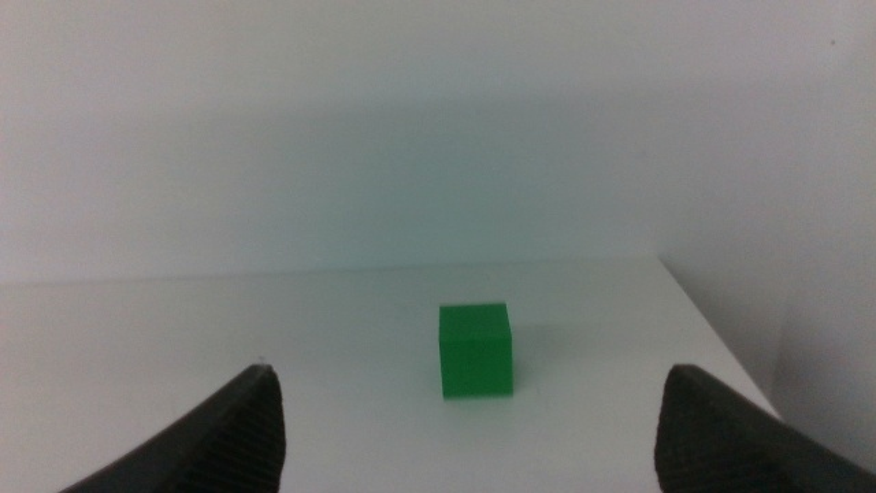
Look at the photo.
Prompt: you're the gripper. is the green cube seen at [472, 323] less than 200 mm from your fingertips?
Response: no

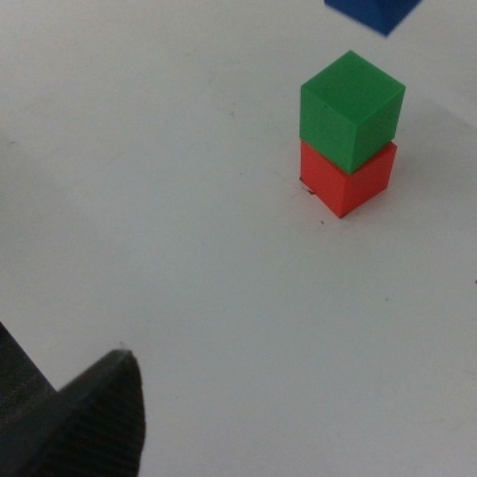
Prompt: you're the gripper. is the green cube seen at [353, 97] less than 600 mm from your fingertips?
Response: yes

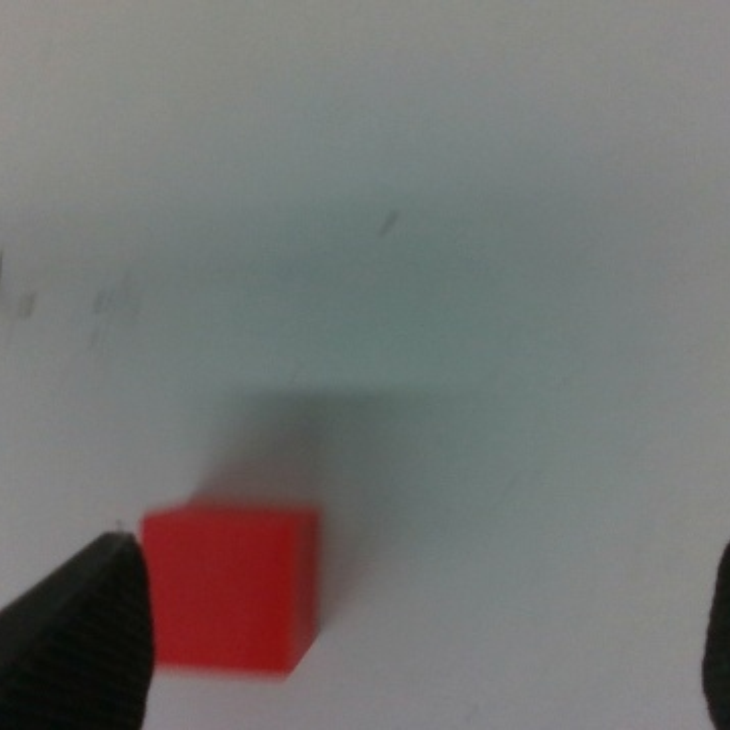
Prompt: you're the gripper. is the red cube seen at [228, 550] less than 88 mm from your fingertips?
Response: no

